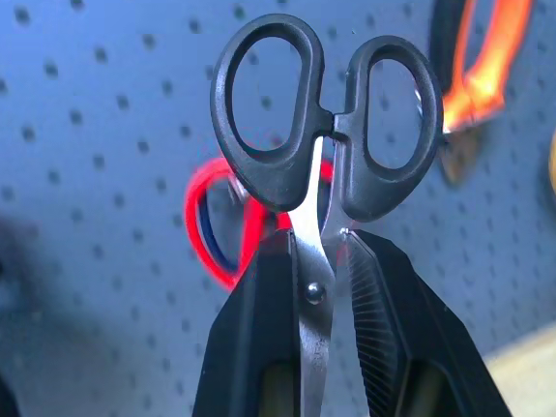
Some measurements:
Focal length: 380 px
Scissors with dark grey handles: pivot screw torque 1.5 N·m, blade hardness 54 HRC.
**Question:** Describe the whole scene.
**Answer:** A pair of scissors with dark grey handles is between two black gripper jaws, handles pointing up. Behind it is a blue-grey surface with rows of dark holes, where a red-handled tool and an orange-and-black-handled tool can be seen out of focus. A pale, blurry object is at the lower right.

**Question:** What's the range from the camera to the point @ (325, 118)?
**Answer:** I'd say 97 mm.

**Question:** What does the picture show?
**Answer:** A gripper's dark jaws are around a pair of scissors above a surface dotted with small dark holes, with other tools in the background.

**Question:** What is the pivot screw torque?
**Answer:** The pivot screw torque is 1.5 N·m.

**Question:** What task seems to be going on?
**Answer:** The gripper seems to be picking up or holding a tool.

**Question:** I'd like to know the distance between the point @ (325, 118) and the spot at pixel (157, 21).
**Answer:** Around 139 mm, point to point.

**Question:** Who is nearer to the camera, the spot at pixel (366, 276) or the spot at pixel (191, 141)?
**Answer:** It's the spot at pixel (366, 276).

